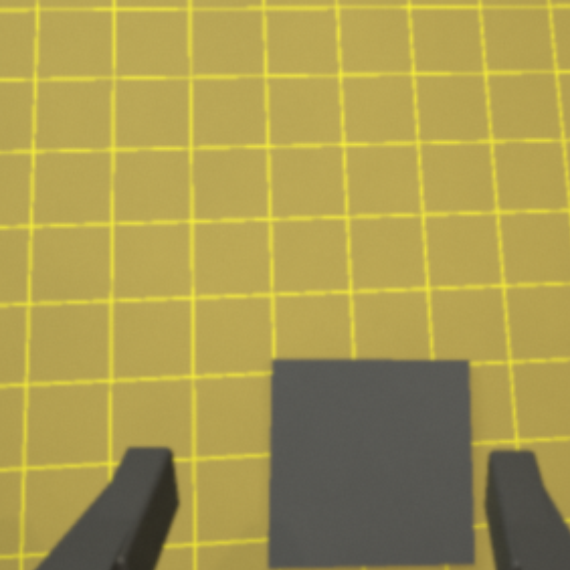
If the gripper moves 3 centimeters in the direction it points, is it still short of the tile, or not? yes
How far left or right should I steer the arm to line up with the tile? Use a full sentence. To line the gripper up with the tile, it needs to move 0.6 centimeters to the right.
